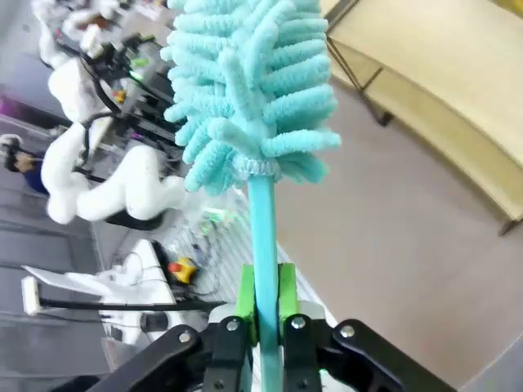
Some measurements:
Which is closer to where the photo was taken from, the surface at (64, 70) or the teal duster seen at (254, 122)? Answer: The teal duster seen at (254, 122), by the look of it.
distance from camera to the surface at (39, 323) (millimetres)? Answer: I'd say 2321 millimetres.
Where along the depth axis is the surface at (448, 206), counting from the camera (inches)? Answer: About 21.9 inches.
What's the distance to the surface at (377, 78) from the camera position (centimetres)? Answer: Its depth is about 54.5 centimetres.
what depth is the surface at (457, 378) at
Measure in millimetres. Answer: It's roughly 452 millimetres from the lens.
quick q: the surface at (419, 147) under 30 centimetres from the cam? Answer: no
